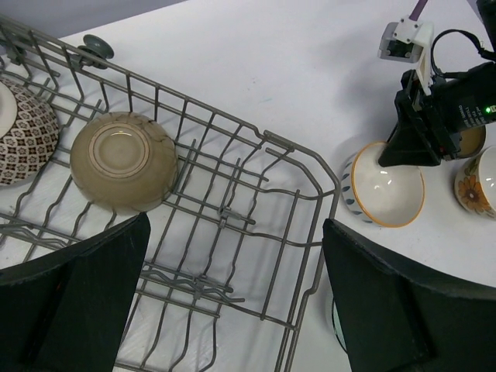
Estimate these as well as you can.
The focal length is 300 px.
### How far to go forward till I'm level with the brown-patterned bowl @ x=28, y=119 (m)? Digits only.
0.146

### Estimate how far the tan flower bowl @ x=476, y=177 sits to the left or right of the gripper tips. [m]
0.337 right

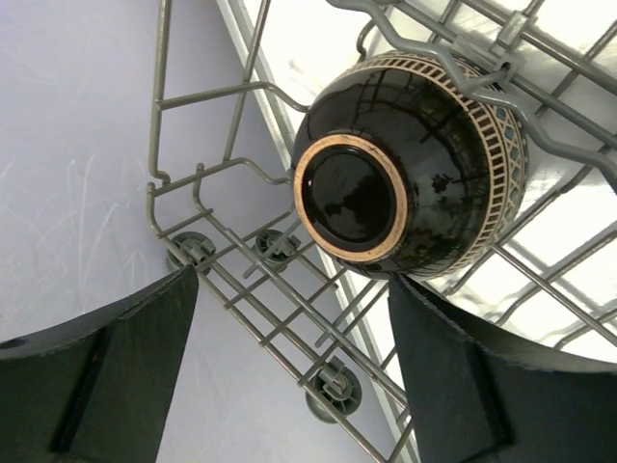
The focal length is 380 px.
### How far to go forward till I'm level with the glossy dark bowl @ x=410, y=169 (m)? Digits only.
0.021

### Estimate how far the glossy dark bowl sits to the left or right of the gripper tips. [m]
0.042 right

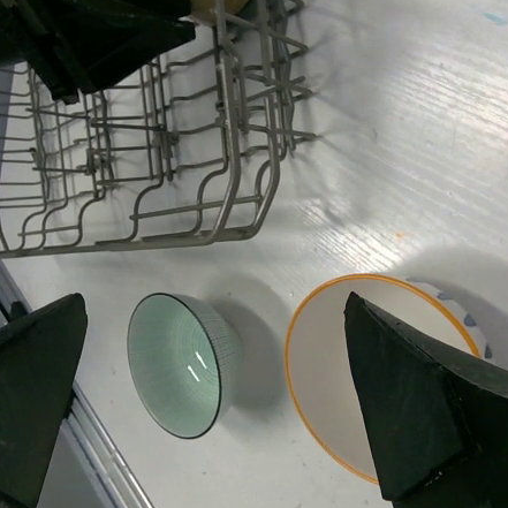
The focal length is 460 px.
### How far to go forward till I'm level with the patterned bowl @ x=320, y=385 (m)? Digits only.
0.035

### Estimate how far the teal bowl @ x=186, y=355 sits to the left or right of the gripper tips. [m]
0.032 left

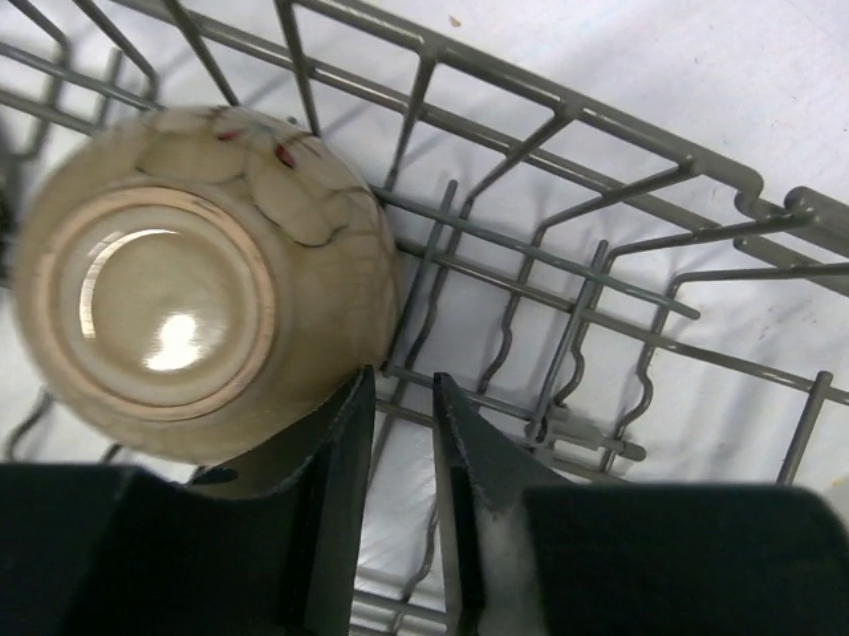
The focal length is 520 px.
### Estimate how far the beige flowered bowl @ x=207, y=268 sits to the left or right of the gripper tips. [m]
0.041 left

